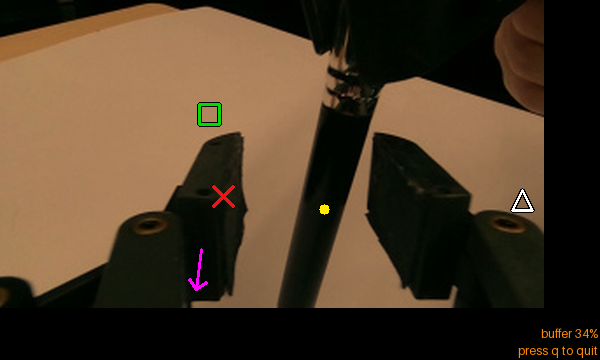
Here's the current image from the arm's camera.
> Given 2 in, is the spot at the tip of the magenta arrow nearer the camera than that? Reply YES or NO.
NO
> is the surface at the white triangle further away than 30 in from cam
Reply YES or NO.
NO
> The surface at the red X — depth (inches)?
3.0 in
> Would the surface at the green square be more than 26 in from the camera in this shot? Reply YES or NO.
NO
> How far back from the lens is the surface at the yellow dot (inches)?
3.7 in
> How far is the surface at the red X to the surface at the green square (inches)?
10.0 in
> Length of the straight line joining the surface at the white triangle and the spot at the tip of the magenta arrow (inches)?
12.0 in
